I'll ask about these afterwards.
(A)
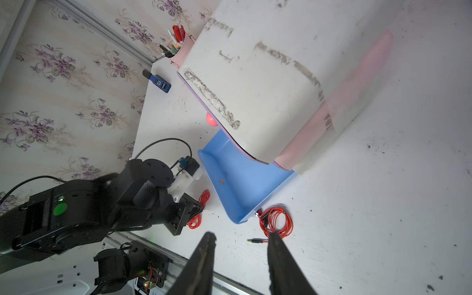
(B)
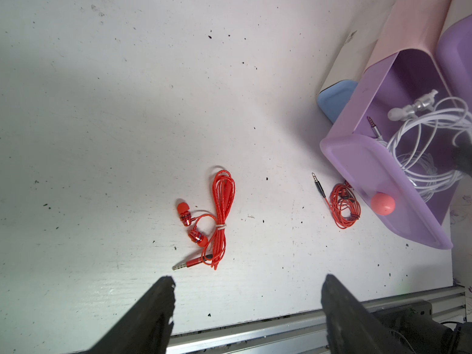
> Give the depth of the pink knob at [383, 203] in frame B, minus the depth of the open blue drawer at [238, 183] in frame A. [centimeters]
-18.2 centimeters.
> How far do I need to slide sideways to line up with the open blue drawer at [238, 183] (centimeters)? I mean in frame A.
Left by 0.2 centimeters.
